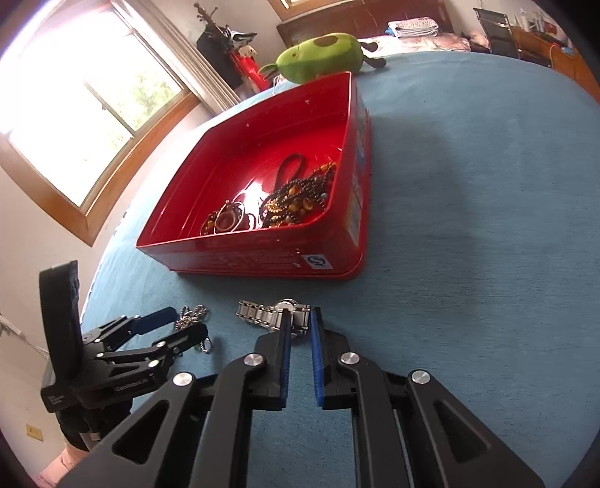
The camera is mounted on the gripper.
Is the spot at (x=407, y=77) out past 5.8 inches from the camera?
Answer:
Yes.
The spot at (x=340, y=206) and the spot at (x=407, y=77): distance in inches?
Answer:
13.5
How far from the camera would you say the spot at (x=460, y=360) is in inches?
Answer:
4.0
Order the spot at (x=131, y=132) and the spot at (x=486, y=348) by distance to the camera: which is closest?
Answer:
spot at (x=486, y=348)
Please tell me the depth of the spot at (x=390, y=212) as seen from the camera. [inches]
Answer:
6.8
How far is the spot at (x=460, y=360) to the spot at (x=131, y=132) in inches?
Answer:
76.5
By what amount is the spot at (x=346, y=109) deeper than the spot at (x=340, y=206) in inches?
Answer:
4.9
